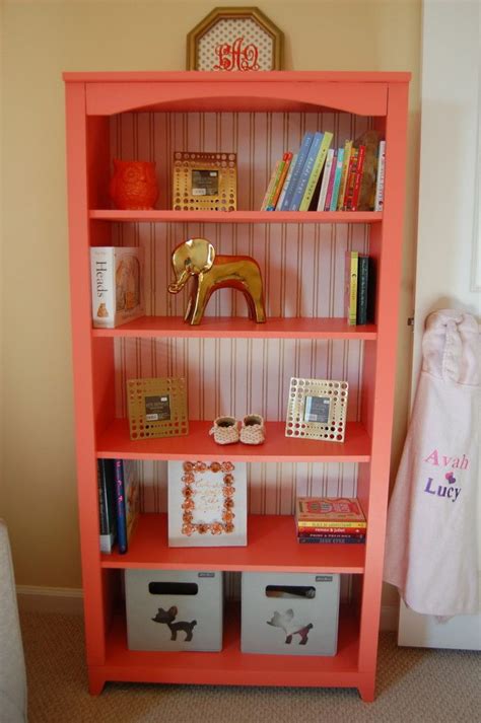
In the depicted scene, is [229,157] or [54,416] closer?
[229,157]

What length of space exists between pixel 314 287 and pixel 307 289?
0.07 feet

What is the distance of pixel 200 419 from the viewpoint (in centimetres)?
212

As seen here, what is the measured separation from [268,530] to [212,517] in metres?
0.21

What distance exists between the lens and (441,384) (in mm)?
1915

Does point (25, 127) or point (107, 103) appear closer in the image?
point (107, 103)

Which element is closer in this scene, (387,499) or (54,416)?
(387,499)

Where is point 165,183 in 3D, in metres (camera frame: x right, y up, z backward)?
(-0.23, 0.56, -2.00)

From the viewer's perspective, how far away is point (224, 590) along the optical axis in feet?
7.32

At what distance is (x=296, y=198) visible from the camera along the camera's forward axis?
5.64 feet

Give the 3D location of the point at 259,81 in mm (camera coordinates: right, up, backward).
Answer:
(48, 709, -1622)

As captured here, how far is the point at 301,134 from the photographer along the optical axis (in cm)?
196

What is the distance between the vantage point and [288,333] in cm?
171

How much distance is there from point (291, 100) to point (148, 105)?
14.7 inches

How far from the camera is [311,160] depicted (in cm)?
170

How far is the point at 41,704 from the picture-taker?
6.20 feet

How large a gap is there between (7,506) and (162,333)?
3.34 ft

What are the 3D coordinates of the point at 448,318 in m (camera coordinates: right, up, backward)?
(0.61, 0.13, -1.88)

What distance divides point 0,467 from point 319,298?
49.1 inches

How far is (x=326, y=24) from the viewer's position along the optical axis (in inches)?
75.7

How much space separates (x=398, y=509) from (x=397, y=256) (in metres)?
0.82
